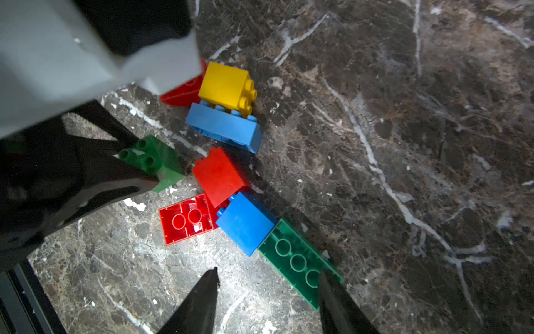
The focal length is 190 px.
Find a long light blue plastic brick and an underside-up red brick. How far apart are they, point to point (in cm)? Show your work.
Long light blue plastic brick: at (225, 127), depth ≈ 16.2 cm
Underside-up red brick: at (188, 221), depth ≈ 17.1 cm
Difference across the image ≈ 8.6 cm
Depth difference = 17.1 − 16.2 = 0.9 cm
Distance = √(difference across the image² + depth difference²) = √(8.6² + 0.9²) = 8.6 cm
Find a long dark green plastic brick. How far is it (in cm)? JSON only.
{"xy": [295, 260], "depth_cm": 15.4}
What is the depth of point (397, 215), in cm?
16.4
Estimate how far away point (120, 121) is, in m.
0.21
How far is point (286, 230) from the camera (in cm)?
15.8
